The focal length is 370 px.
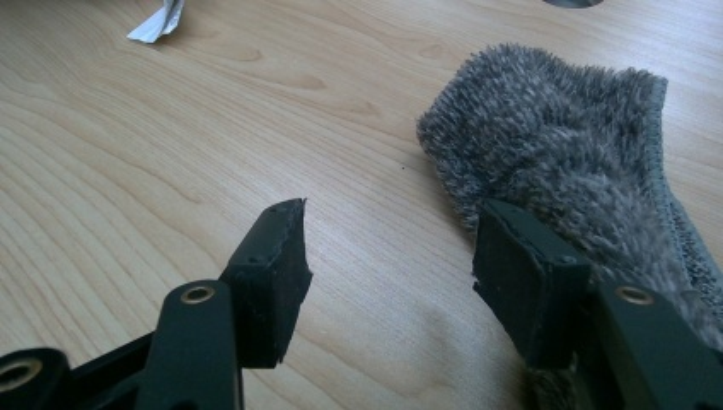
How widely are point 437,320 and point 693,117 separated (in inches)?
6.66

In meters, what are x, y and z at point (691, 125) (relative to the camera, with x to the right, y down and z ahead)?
(0.165, -0.040, 0.183)

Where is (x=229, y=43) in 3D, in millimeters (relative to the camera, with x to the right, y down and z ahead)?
(-84, -105, 239)

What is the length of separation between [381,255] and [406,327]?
0.031 meters

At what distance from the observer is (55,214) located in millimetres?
181

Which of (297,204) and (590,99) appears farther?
(590,99)

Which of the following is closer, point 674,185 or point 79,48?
point 674,185

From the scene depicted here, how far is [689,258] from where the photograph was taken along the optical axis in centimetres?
13.1

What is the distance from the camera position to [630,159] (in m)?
0.152

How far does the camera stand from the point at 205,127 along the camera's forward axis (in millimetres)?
203

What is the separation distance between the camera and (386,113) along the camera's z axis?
0.652 ft

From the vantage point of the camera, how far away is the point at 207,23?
0.826 feet

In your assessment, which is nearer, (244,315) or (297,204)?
(244,315)

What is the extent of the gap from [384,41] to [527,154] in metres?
0.136

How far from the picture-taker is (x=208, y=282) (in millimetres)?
71

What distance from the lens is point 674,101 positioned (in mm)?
191

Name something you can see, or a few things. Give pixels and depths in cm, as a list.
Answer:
- grey fuzzy cloth [563,161]: 12.2 cm

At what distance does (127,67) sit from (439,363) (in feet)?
0.819
